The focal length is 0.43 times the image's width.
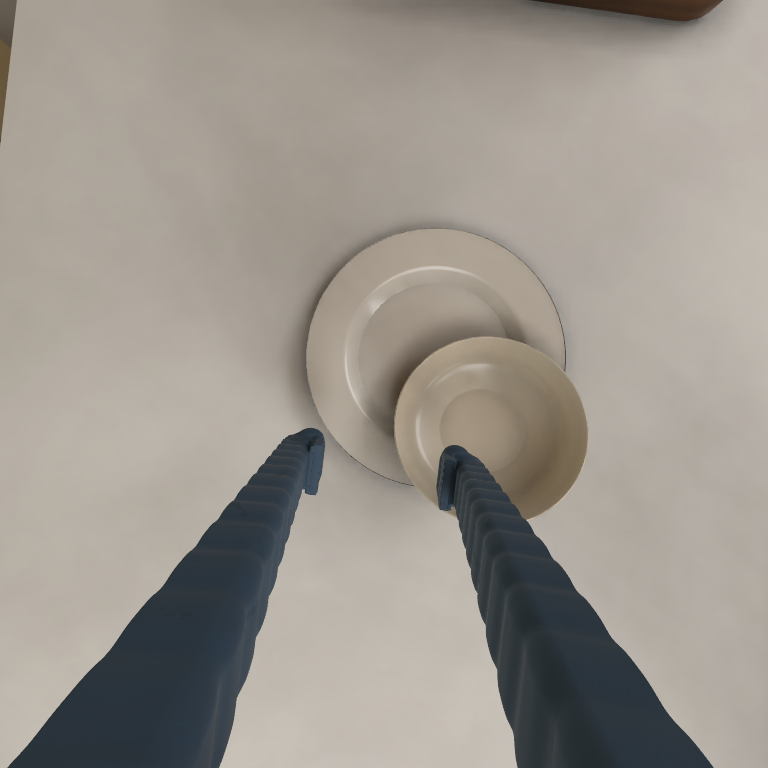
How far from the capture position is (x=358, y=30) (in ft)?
1.303

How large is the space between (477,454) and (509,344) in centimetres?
11.9

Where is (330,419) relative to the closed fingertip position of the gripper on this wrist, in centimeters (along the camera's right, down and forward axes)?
(-5.5, -3.1, 8.7)

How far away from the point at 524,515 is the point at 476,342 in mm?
169

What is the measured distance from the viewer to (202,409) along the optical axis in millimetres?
399

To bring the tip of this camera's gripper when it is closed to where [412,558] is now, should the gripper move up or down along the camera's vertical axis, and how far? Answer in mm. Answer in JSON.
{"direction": "down", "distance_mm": 130}

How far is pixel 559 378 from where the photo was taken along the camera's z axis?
13.57 inches

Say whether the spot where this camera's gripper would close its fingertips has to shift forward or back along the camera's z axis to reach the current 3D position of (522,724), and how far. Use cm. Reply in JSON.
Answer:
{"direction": "back", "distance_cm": 21.6}

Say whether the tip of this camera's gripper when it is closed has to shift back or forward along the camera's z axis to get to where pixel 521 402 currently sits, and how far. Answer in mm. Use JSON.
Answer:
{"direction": "forward", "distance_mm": 83}

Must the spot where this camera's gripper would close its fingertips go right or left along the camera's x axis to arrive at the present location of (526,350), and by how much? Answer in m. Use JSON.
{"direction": "right", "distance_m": 0.144}

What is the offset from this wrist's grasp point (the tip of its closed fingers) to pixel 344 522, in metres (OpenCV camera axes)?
(-0.042, 0.088, 0.107)

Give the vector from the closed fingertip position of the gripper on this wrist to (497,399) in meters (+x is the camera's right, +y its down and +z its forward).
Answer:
(0.126, -0.052, 0.089)

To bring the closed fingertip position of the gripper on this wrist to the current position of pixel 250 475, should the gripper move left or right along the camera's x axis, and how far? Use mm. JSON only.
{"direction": "left", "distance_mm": 148}

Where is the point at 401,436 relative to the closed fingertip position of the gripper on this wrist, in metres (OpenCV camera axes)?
(0.020, -0.016, 0.060)

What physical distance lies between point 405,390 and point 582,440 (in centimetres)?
17.1

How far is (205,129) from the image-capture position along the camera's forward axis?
1.299ft

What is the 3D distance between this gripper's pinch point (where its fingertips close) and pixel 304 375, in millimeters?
157

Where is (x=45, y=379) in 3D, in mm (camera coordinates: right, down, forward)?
(-377, -5, 396)

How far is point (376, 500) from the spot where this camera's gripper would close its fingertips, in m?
0.125

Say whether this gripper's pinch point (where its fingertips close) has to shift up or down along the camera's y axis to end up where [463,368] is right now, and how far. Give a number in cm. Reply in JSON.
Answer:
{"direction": "up", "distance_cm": 8.6}
